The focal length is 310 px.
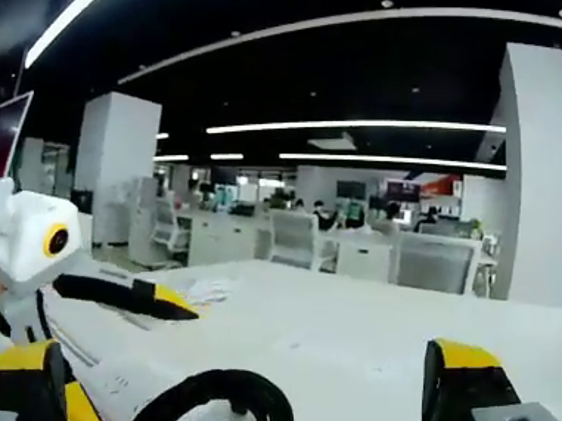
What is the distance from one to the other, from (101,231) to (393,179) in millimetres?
4665

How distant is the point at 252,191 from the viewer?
195.41 inches

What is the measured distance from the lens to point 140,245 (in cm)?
368.4

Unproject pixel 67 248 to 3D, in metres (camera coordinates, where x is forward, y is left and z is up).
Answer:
(0.190, 0.157, -0.029)

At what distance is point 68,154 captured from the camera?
4.430 meters

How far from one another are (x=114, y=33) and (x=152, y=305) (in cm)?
386.7

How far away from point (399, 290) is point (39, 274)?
2.936ft

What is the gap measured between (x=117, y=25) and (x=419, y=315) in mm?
3805

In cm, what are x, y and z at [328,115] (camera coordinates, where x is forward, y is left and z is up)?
(470.3, -75.9, 147.1)

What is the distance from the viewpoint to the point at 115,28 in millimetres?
2782

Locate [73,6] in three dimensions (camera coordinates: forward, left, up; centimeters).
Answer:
(191.4, 182.6, 189.5)

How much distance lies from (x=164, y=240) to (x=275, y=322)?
310.8 cm

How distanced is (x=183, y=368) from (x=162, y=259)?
136.24 inches

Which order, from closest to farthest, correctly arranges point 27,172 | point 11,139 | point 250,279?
point 11,139 < point 250,279 < point 27,172

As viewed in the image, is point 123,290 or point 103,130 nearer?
point 123,290

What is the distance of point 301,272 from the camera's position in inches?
39.94

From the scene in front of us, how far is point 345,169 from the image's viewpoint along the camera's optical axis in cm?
512.6

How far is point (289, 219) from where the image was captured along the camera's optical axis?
2.472 meters

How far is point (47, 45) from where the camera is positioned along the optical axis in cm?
250.8

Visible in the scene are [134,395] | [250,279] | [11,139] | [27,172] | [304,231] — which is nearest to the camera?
[134,395]

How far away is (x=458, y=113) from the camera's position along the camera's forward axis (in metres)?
3.818

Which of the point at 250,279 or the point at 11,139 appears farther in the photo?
the point at 250,279

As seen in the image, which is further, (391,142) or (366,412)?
(391,142)
